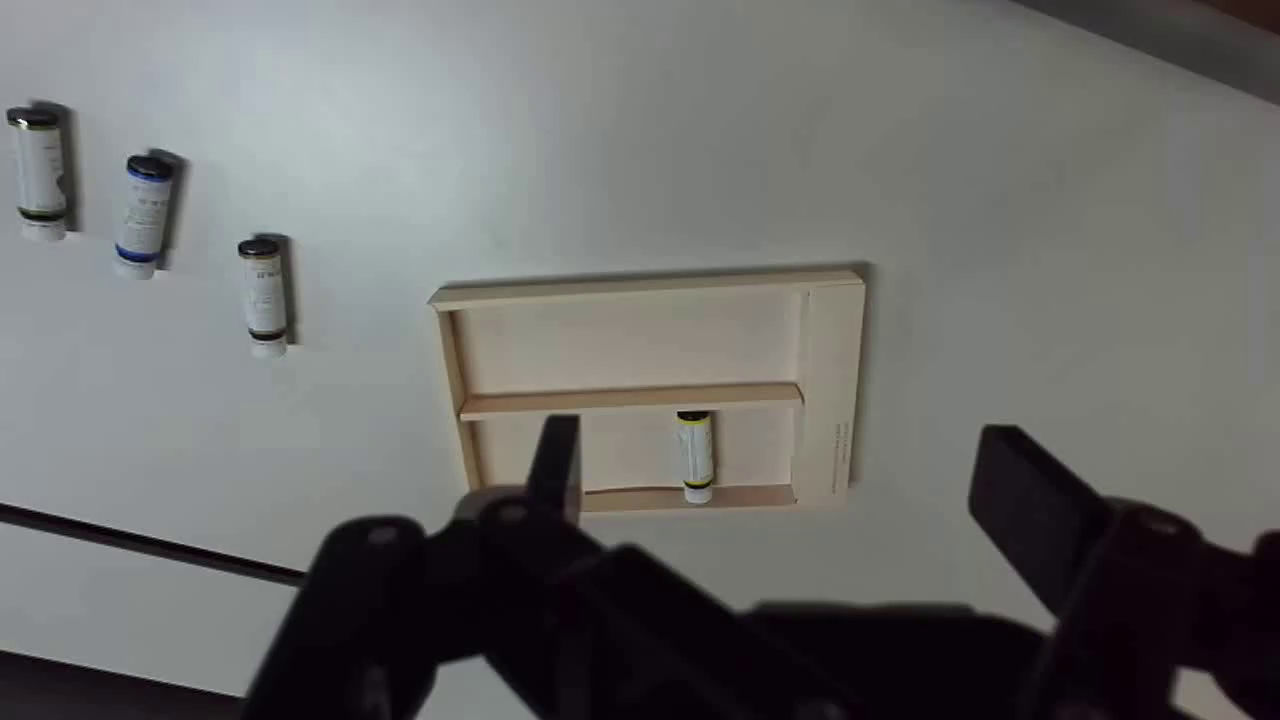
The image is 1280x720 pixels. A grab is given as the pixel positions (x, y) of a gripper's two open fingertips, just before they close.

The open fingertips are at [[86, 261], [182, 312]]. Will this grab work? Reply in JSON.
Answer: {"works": false, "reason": "misses"}

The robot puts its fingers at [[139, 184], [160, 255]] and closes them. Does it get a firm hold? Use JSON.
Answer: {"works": false, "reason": "too_narrow"}

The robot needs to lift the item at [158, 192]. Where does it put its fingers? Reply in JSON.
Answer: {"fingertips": [[117, 205], [186, 230]]}

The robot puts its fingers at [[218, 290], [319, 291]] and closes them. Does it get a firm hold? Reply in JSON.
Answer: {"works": true}

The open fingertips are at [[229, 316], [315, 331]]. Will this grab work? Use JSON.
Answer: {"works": true}

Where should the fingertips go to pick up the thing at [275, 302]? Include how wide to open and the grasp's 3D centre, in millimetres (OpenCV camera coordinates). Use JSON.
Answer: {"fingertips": [[237, 294], [302, 301]], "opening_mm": 43, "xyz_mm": [-252, -44, 495]}

